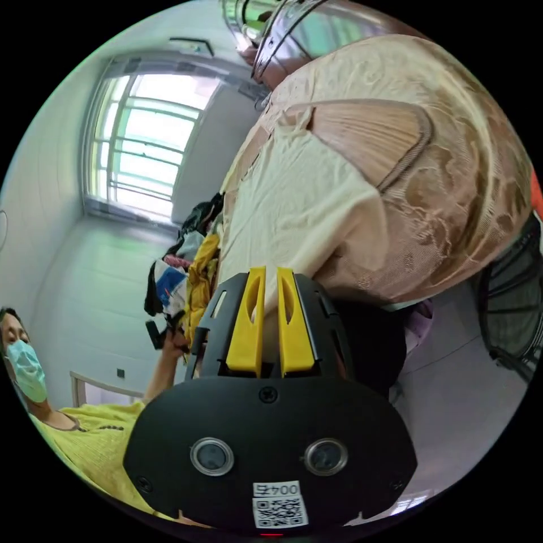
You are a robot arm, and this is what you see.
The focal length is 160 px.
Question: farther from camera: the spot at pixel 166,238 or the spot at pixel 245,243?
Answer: The spot at pixel 166,238.

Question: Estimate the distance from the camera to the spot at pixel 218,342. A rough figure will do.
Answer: 3 in.

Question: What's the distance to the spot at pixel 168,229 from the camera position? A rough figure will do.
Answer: 97 in.

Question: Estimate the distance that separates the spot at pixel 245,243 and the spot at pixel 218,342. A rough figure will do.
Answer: 16 in.

